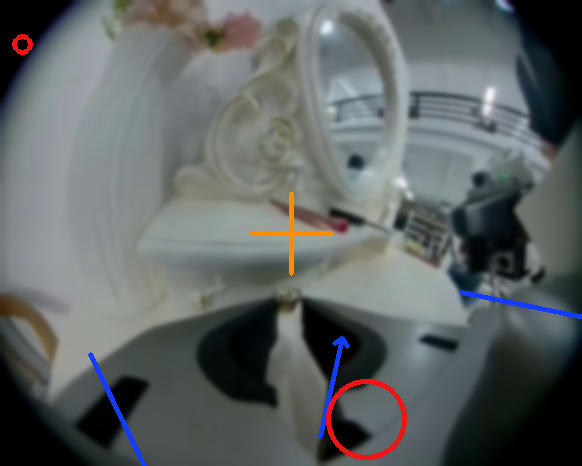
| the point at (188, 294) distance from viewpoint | 7cm |
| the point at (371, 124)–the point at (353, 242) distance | 361cm |
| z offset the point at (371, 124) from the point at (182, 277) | 219cm |
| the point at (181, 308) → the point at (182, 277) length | 3cm |
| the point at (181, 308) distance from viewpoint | 8cm |
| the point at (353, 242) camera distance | 17cm |
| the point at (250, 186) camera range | 19cm |
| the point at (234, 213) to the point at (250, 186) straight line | 8cm |
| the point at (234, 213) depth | 12cm |
